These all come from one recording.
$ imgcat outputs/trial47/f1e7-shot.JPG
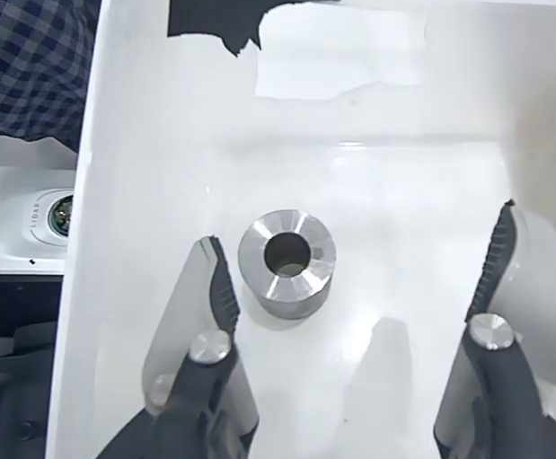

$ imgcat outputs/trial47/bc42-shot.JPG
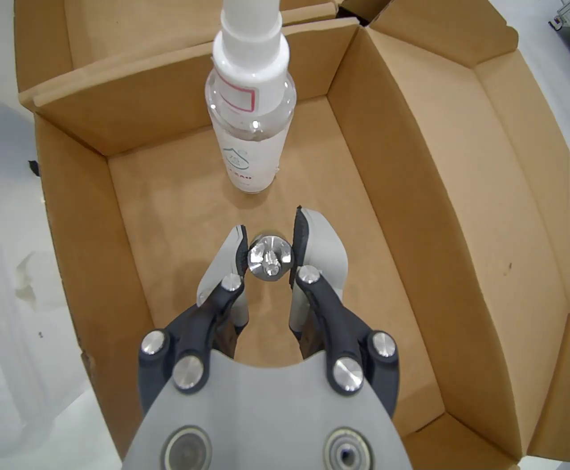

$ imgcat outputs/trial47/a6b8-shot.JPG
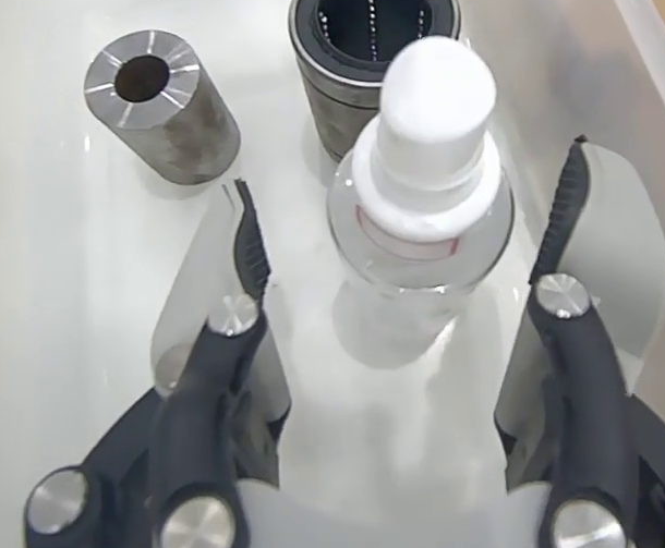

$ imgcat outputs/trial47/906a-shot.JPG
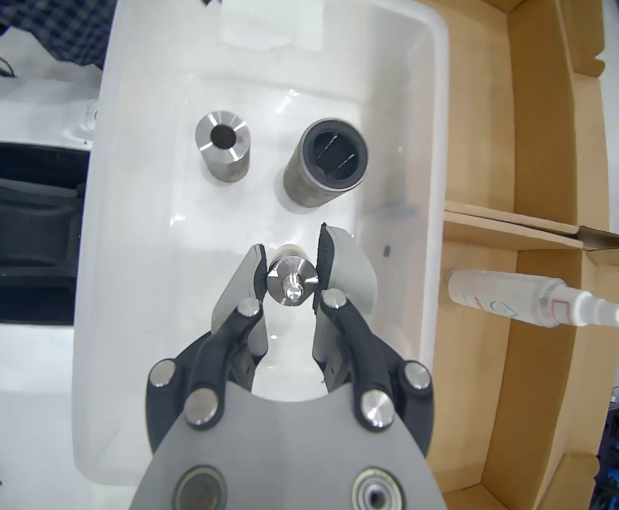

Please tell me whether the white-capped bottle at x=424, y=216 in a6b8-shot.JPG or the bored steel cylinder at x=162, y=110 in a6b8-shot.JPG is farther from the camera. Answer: The bored steel cylinder
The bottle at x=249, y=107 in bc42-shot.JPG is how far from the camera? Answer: Roughly 7.9 centimetres
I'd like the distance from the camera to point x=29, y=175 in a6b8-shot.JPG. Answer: Roughly 21.2 centimetres
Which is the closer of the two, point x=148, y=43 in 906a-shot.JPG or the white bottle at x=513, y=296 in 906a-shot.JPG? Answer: Point x=148, y=43 in 906a-shot.JPG
